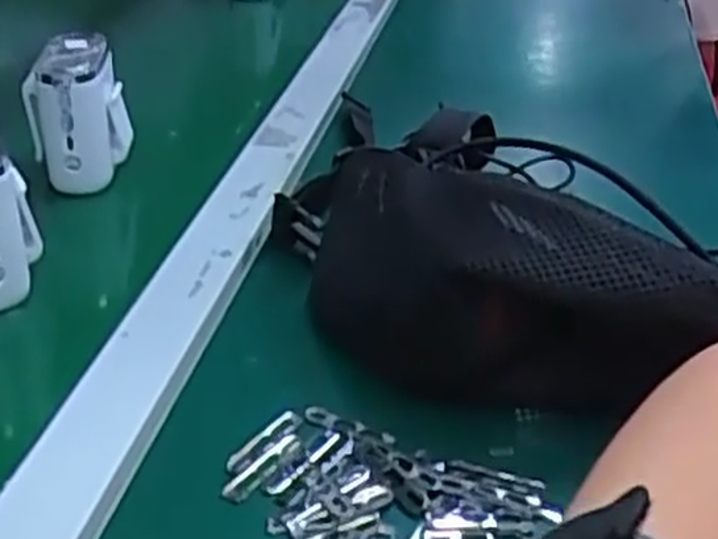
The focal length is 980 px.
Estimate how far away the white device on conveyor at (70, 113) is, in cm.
61.6
